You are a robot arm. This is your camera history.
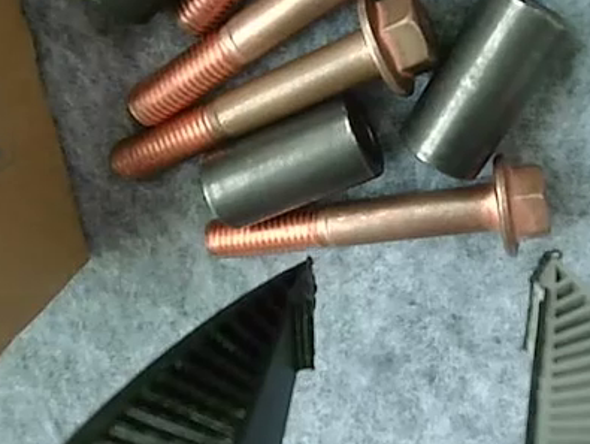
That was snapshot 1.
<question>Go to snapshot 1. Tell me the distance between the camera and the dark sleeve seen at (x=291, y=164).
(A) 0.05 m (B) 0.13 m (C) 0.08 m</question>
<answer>B</answer>
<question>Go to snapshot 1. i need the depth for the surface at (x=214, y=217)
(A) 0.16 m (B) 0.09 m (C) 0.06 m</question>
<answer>A</answer>
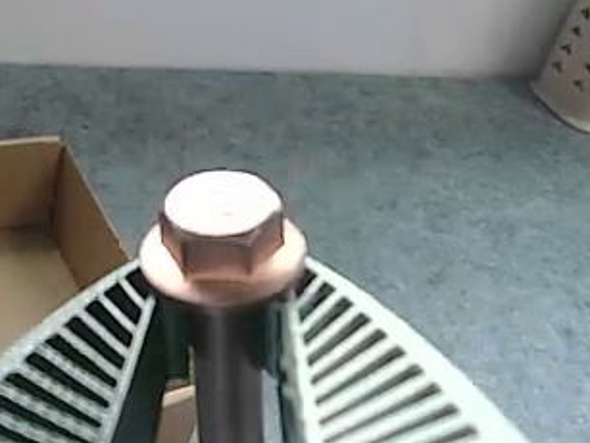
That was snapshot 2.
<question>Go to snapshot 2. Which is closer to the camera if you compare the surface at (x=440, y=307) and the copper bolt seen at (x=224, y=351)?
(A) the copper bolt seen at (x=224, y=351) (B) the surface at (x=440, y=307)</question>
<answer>A</answer>
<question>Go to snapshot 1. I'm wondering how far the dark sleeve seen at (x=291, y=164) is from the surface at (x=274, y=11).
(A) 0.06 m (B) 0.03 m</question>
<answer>B</answer>
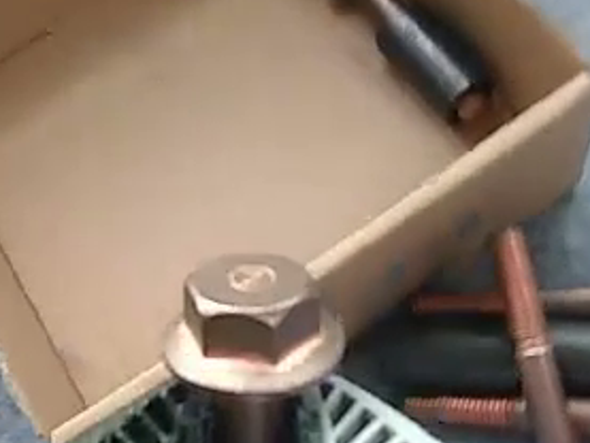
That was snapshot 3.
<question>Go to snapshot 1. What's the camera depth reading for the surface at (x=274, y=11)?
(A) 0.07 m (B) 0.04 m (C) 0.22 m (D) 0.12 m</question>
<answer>D</answer>
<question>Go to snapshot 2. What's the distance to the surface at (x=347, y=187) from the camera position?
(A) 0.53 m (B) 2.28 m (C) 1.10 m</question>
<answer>A</answer>
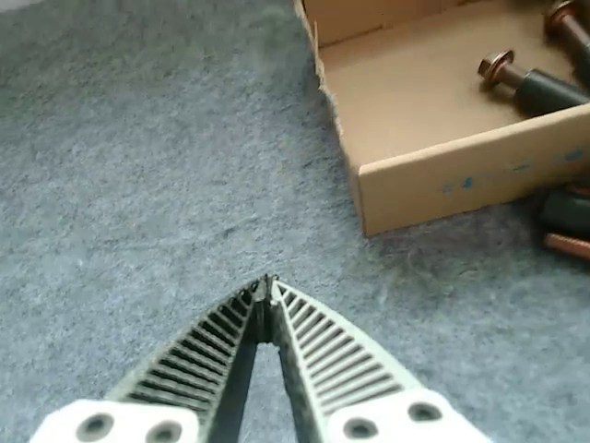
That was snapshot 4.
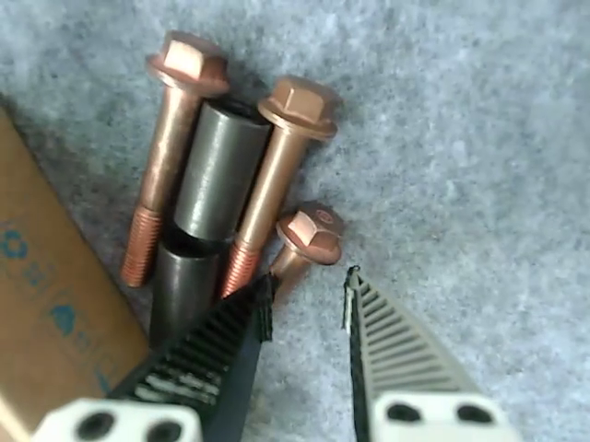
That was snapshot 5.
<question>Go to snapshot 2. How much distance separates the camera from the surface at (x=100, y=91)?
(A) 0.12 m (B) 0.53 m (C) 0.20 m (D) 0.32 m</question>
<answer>B</answer>
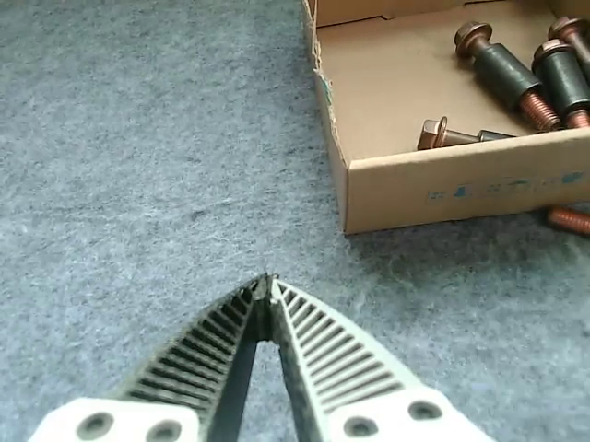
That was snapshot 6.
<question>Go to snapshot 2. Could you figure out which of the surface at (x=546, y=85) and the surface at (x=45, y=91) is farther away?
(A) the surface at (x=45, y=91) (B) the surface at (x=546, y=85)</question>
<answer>B</answer>
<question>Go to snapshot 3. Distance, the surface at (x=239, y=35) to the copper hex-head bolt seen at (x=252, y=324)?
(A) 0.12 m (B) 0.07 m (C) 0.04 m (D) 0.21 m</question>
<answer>D</answer>
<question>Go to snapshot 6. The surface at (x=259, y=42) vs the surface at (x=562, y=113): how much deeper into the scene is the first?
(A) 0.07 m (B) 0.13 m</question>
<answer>A</answer>
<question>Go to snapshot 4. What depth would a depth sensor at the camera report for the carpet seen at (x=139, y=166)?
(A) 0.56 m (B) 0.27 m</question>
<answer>B</answer>
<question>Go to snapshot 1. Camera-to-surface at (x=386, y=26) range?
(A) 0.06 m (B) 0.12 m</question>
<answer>B</answer>
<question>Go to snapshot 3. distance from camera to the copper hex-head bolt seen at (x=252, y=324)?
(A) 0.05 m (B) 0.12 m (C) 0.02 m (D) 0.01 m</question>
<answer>B</answer>
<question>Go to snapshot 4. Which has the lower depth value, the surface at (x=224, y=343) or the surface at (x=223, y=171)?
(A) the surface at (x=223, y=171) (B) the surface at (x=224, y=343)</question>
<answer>B</answer>
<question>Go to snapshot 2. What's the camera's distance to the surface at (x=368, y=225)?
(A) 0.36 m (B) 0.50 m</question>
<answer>B</answer>
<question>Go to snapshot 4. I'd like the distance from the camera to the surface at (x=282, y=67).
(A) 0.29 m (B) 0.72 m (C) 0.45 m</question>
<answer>A</answer>
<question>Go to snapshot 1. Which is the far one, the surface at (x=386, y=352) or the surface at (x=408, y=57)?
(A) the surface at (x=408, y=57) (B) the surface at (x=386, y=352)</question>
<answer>B</answer>
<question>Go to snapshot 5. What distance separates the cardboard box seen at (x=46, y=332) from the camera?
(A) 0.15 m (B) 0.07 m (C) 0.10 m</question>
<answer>C</answer>
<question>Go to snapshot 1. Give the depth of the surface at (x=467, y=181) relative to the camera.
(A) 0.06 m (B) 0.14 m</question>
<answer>B</answer>
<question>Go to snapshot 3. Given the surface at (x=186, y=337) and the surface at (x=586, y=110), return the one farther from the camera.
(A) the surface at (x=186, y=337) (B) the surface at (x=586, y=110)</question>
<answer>B</answer>
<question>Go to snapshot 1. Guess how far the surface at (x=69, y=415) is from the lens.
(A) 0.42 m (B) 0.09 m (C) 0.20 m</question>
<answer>C</answer>
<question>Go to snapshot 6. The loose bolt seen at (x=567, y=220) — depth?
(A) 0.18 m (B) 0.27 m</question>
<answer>A</answer>
